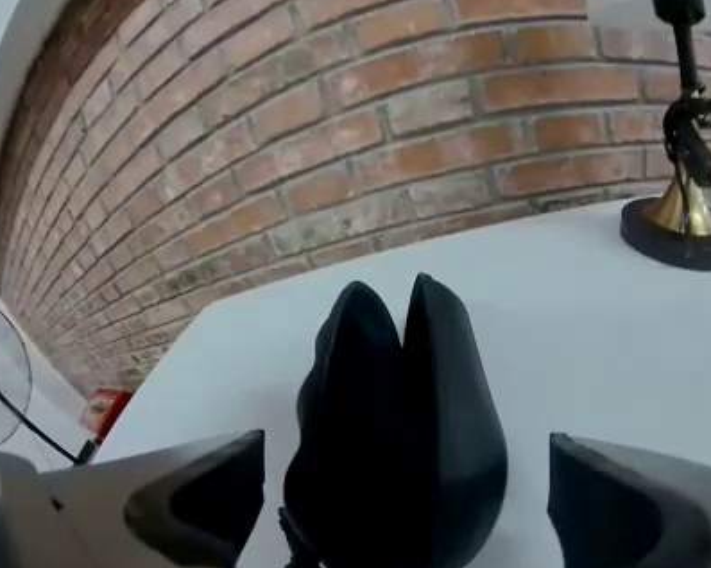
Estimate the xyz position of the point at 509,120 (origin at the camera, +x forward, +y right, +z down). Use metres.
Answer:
(0.283, 0.187, -0.213)

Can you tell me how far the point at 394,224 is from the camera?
0.397 metres

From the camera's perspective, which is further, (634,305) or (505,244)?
(505,244)

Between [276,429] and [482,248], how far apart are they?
0.877ft

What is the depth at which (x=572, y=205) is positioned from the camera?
312mm

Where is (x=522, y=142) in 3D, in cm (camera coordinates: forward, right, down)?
(29.2, 21.0, -19.1)

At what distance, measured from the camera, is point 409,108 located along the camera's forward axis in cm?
30.9

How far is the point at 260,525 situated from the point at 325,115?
0.421 m

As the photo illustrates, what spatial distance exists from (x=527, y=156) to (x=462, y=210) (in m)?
0.116

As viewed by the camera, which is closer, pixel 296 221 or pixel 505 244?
pixel 505 244

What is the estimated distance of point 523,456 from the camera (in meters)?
0.103

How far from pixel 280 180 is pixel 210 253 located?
0.215m

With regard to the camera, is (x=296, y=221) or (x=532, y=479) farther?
(x=296, y=221)

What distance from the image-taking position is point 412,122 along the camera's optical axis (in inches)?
12.49

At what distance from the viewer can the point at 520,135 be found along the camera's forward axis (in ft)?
0.947

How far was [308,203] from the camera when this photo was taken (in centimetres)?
40.8

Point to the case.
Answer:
(400, 423)

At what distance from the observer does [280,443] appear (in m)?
0.171
